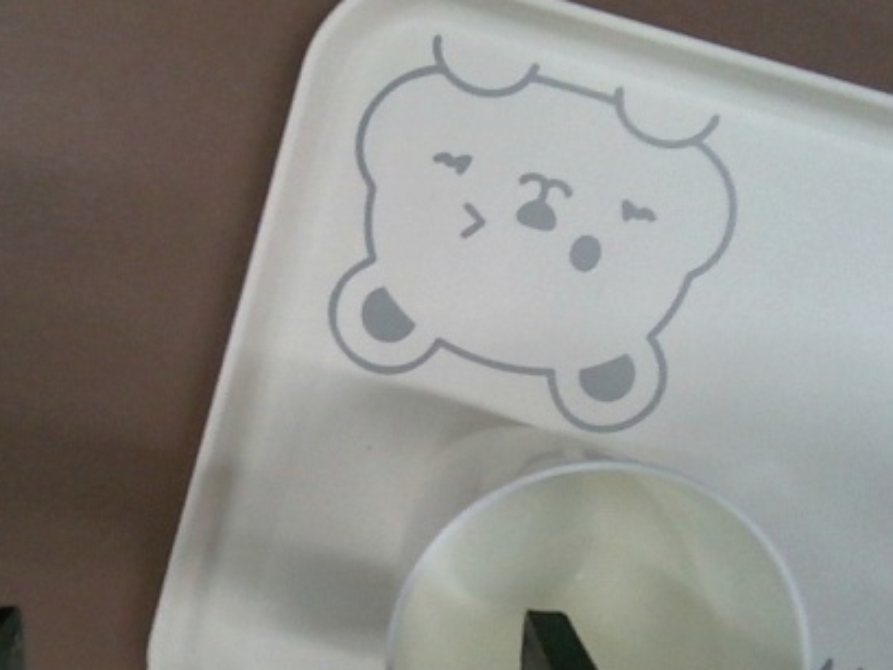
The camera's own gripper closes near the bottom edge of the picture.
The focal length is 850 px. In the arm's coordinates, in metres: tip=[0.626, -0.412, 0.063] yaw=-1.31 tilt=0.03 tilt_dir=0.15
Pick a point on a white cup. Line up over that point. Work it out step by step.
White cup: pixel (680, 601)
Where the gripper would land: (288, 545)
Gap right in the picture: about 0.099 m
Gap up in the picture: about -0.009 m
Picture right, in the arm's axes = (cos(yaw), sin(yaw)) = (cos(-1.31), sin(-1.31)) = (0.258, -0.966)
Picture up, in the arm's axes = (-sin(yaw), cos(yaw)) = (0.966, 0.258)
Move = gap right * picture right + gap up * picture up = 0.099 * (0.258, -0.966) + (-0.009) * (0.966, 0.258) = (0.017, -0.098) m
Goal = tip + move = (0.626, -0.412) + (0.017, -0.098) = (0.643, -0.510) m
Distance to move = sqrt(0.017^2 + (-0.098)^2) = 0.099 m
Lined up before the move (within 0.02 m)? 0.099 >= 0.02, so no
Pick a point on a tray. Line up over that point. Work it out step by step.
Tray: pixel (771, 306)
Where the gripper would land: (288, 545)
Gap right in the picture: about 0.133 m
Gap up in the picture: about 0.064 m
Picture right, in the arm's axes = (cos(yaw), sin(yaw)) = (cos(-1.31), sin(-1.31)) = (0.258, -0.966)
Picture up, in the arm's axes = (-sin(yaw), cos(yaw)) = (0.966, 0.258)
Move = gap right * picture right + gap up * picture up = 0.133 * (0.258, -0.966) + 0.064 * (0.966, 0.258) = (0.096, -0.112) m
Goal = tip + move = (0.626, -0.412) + (0.096, -0.112) = (0.722, -0.524) m
Distance to move = sqrt(0.096^2 + (-0.112)^2) = 0.148 m
Lined up before the move (within 0.02 m)? 0.148 >= 0.02, so no
